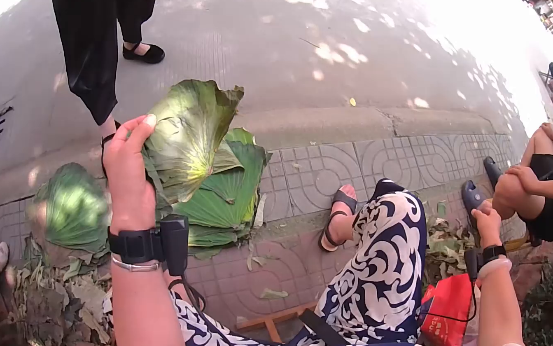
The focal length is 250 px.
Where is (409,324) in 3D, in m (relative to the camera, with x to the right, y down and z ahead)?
(0.239, 0.283, 0.361)

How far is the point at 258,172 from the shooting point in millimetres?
759

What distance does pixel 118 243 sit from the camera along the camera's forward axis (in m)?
0.234

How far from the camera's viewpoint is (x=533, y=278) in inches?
26.98

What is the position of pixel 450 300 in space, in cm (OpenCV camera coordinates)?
(47.2, 35.5, 51.1)

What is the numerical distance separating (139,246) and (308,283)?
2.200ft

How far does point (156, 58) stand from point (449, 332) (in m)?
1.455

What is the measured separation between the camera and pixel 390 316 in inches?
14.22

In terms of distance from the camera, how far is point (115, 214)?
0.238 m

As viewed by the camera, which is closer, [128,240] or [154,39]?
[128,240]

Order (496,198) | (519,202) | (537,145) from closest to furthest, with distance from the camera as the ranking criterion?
(519,202), (496,198), (537,145)

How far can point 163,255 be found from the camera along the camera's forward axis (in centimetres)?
26.1

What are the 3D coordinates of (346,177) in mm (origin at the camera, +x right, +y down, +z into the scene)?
(259, 17, 909)

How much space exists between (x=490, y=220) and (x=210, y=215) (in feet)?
2.444

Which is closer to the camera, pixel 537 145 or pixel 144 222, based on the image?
pixel 144 222

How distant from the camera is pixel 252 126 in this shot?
0.917 meters

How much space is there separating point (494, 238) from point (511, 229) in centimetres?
119.9

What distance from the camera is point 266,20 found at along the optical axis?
3.818 ft

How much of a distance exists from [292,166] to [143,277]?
688 mm

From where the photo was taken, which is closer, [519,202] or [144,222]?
[144,222]

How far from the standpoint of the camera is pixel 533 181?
20.04 inches

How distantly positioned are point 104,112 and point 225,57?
0.609 m

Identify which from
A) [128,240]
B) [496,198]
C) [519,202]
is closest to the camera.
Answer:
[128,240]
